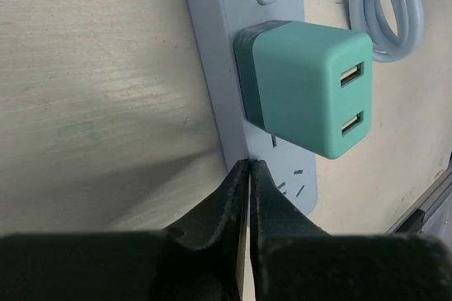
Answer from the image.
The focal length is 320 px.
Input: How wide does the teal USB charger at x=309, y=87 measure? Tell me briefly.
Output: The physical width of the teal USB charger at x=309, y=87 comes out to 0.05m.
Input: depth of the teal USB charger at x=309, y=87
Tell me briefly.
Output: In this image, the depth of the teal USB charger at x=309, y=87 is roughly 0.10m.
Input: camera to the light blue socket strip at x=216, y=2 distance pls
Tell me briefly.
Output: From the lens, the light blue socket strip at x=216, y=2 is about 0.12m away.
